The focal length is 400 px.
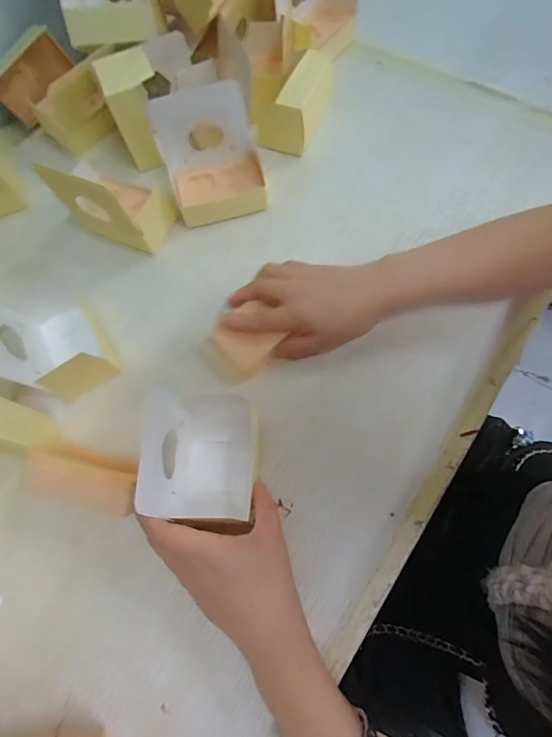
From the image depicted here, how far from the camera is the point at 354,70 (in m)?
0.495

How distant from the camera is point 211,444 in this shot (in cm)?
36.7

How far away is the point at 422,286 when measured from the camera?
0.339 meters

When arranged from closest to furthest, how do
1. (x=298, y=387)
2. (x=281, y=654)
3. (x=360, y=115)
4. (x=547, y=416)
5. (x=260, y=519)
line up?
(x=281, y=654)
(x=260, y=519)
(x=298, y=387)
(x=360, y=115)
(x=547, y=416)

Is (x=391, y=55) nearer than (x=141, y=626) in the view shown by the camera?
No

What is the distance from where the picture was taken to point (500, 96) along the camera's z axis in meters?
0.482

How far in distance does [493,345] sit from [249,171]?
0.332 metres

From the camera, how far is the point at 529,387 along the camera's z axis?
1.075 m

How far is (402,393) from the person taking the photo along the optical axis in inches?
15.15

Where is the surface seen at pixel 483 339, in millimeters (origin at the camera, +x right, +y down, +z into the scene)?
(202, -28, 383)

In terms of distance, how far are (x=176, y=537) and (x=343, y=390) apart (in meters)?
0.197

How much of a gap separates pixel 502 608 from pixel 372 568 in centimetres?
10.7

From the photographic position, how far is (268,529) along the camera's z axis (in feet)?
0.998

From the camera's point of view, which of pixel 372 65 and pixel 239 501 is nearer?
pixel 239 501

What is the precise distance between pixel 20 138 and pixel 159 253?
27.5 centimetres

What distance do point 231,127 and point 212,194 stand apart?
73 mm

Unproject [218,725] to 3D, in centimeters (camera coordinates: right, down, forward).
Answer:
(-4.3, 26.8, 30.1)

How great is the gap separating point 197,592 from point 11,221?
0.473m

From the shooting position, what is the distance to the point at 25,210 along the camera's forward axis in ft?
1.612

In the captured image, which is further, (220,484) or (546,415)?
(546,415)

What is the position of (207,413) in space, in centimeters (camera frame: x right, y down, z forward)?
(-6.4, 4.2, 37.4)

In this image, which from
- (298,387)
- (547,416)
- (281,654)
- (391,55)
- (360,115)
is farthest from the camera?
(547,416)

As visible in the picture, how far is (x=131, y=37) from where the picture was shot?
18.14 inches
